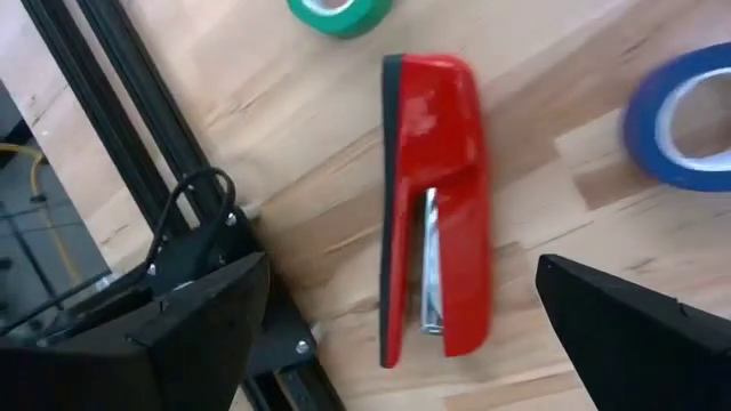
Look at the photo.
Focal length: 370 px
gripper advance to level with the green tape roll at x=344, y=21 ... 12.6 centimeters
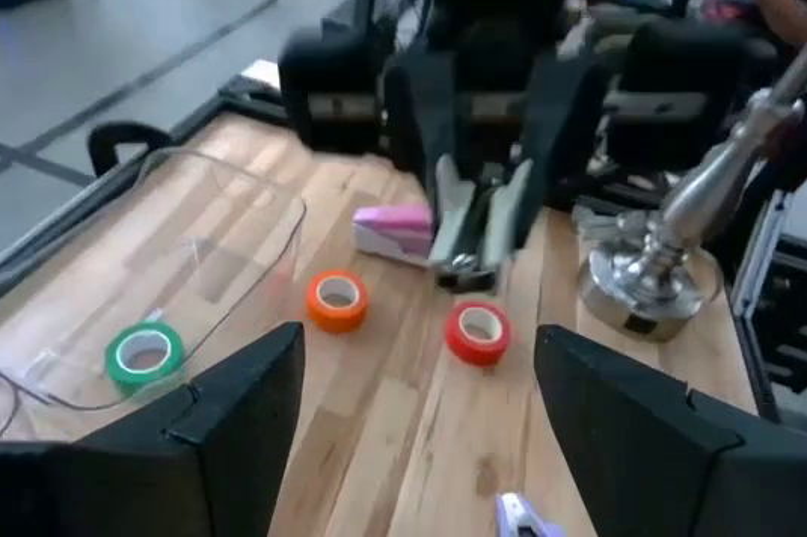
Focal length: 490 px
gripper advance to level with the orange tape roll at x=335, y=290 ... 36.2 centimeters
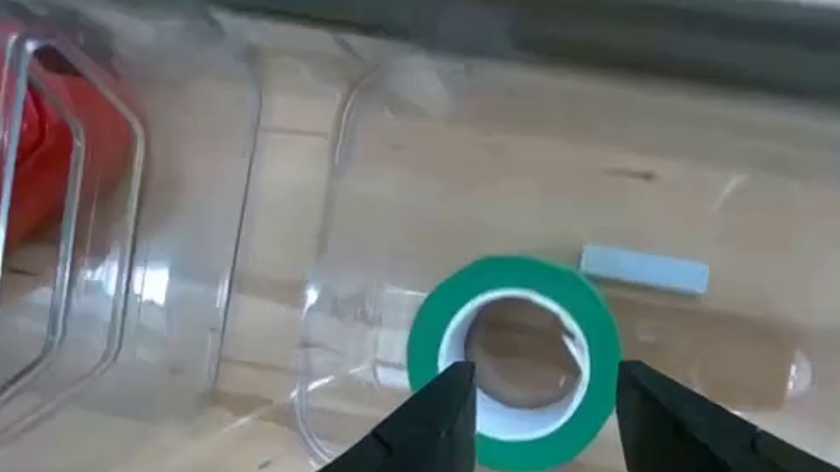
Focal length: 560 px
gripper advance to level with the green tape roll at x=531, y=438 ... 3.2 centimeters
